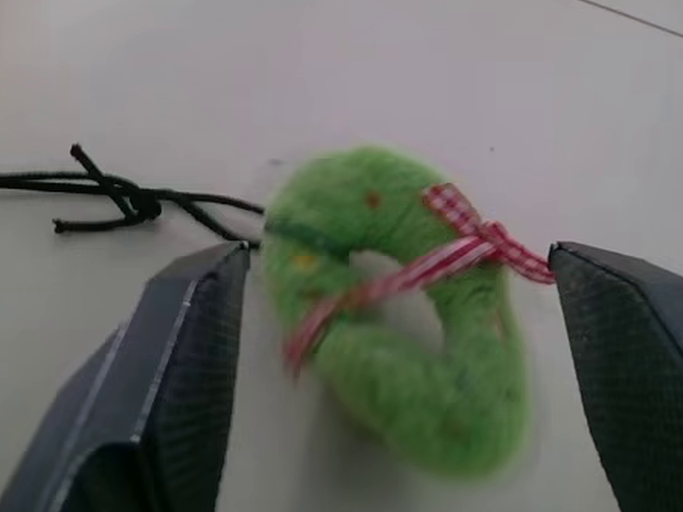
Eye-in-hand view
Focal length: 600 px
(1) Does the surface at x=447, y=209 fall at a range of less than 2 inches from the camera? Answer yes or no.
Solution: No
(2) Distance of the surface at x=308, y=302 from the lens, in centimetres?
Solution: 12.2
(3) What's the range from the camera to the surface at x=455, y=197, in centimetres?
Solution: 12.9
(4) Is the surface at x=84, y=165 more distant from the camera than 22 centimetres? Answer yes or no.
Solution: No
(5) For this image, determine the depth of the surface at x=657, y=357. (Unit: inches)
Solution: 2.7
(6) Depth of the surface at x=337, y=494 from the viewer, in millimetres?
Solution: 114
